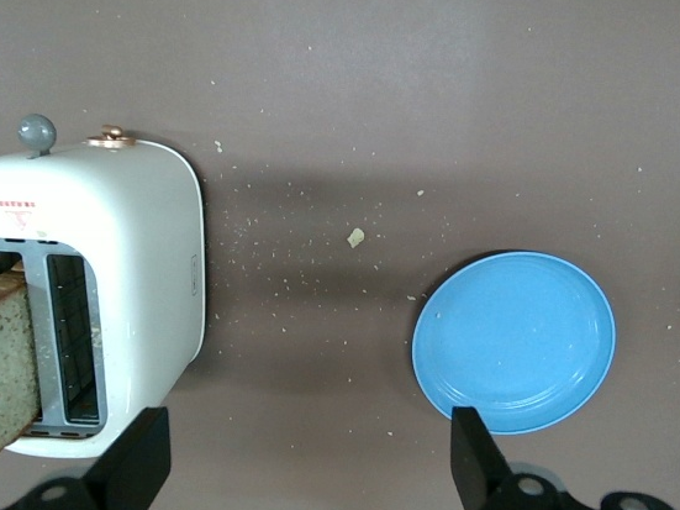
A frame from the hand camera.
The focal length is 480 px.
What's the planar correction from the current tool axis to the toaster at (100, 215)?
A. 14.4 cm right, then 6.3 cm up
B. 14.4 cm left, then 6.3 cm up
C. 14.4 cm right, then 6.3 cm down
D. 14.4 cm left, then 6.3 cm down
B.
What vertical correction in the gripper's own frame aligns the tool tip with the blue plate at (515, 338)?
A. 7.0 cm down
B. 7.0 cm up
A.
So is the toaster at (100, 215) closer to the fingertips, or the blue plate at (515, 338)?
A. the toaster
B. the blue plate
A.
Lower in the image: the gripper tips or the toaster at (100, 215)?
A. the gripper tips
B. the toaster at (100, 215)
A.
